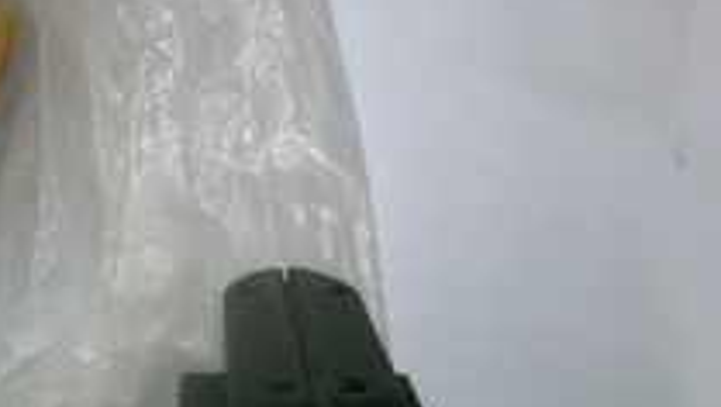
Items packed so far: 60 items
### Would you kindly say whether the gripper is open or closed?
It looks closed.

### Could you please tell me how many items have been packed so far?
So far, 60 items have been packed.

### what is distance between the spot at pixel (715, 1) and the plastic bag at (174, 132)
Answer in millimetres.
121 millimeters

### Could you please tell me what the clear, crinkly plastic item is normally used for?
Clear plastic like this is normally used for wrapping or holding things.

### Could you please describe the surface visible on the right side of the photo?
A plain, pale surface.

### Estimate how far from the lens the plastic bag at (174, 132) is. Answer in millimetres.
123 millimeters

